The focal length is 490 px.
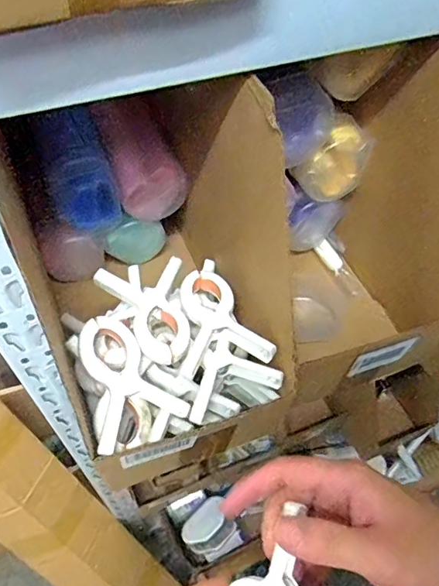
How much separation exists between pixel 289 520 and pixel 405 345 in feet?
0.67

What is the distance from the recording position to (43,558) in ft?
2.95

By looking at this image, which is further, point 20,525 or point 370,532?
point 20,525

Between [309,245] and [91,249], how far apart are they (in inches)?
9.18

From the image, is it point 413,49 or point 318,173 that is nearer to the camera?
point 413,49

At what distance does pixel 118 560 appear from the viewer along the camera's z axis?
0.98m

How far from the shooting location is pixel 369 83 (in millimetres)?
390

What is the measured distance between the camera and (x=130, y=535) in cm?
102.6

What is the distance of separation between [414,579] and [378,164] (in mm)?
329

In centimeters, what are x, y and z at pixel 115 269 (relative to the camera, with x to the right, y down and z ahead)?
(-10.9, -2.4, 51.7)

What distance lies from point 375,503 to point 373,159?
0.990 ft

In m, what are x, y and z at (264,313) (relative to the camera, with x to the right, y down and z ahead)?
(0.034, 0.016, 0.371)

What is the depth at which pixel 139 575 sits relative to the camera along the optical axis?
1011mm

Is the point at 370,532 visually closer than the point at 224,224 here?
Yes

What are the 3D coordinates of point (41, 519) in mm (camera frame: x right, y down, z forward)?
(-320, 408, 854)

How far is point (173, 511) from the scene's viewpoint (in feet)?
3.90

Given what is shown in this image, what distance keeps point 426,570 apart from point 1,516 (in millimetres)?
804

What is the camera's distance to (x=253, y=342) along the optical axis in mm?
358

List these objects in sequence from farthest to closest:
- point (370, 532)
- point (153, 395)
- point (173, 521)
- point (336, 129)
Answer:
point (173, 521), point (336, 129), point (153, 395), point (370, 532)

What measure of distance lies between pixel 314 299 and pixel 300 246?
72mm

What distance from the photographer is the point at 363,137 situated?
0.44 meters

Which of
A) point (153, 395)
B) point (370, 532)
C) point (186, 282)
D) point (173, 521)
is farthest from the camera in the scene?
point (173, 521)

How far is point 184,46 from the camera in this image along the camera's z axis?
0.922ft
